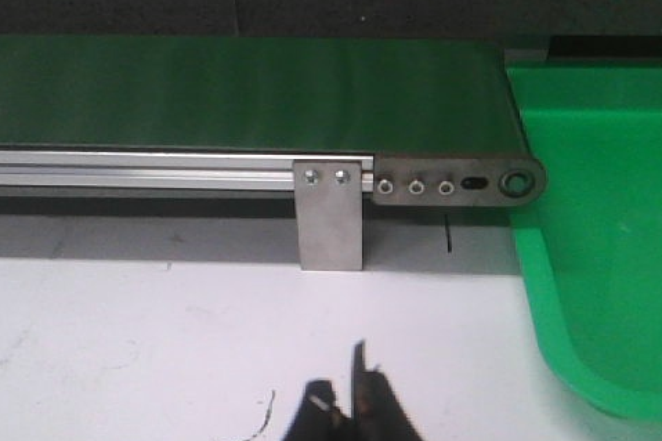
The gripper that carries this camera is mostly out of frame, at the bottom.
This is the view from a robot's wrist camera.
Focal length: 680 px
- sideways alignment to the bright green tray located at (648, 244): right by 16.9 centimeters
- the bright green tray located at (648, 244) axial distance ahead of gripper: 26.0 centimeters
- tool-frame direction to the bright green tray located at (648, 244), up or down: down
